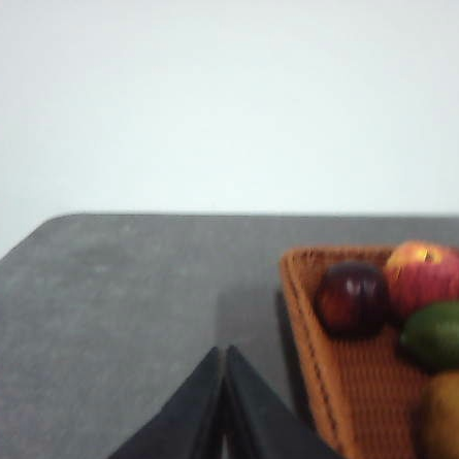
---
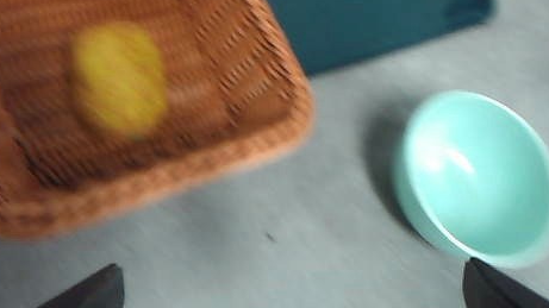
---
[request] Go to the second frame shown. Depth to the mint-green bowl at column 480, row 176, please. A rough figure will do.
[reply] 17 inches
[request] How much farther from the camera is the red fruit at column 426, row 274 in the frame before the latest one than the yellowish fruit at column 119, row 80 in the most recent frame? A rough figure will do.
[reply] 3 inches
